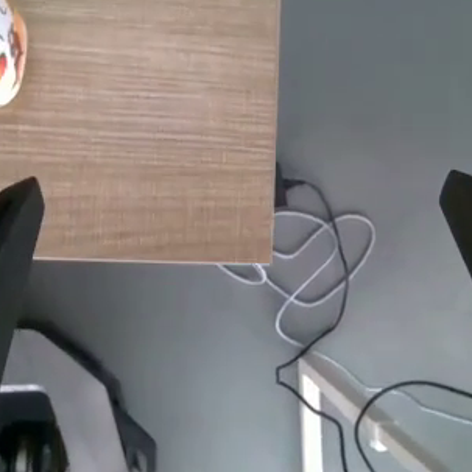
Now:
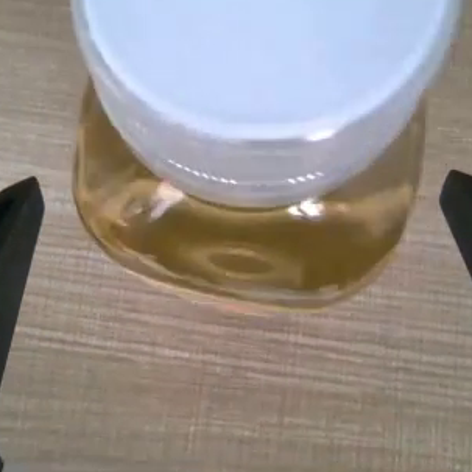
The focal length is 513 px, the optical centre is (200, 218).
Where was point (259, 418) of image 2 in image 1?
[0, 184]
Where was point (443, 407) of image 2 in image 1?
[127, 165]
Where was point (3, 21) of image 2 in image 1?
out of view
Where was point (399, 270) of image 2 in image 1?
[96, 74]
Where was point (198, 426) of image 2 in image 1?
out of view
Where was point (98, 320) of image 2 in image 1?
out of view
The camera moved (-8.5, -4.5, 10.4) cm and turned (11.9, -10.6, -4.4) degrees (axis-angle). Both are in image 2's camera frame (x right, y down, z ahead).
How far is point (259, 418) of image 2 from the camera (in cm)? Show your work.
Same point in image 1: (0, 184)
Lens distortion: small
Corrected for the turn = (0, 184) rotated by (-11.9, 10.6, 4.4) degrees = (102, 279)
Parallax in x = 102 - 259 = -157 px
Pixels from centre = 102 - 200 = -98 px
Depth = (focal length × move right - pixels from centre × move ahead) / parallax = (513 × (-8.5) - (-98) × 10.4) / (-157) = (-4360.5 - (-1019.2)) / (-157) = -3341.3 / (-157) = 21.3 cm
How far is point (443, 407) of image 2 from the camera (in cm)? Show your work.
Same point in image 1: (127, 165)
Lens distortion: small
Corrected for the turn = (127, 165) rotated by (-11.9, 10.6, 4.4) degrees = (223, 270)
Parallax in x = 223 - 443 = -220 px
Pixels from centre = 223 - 200 = 23 px
Depth = (focal length × move right - pixels from centre × move ahead) / parallax = (513 × (-8.5) - 23 × 10.4) / (-220) = (-4360.5 - 239.2) / (-220) = -4599.7 / (-220) = 20.9 cm
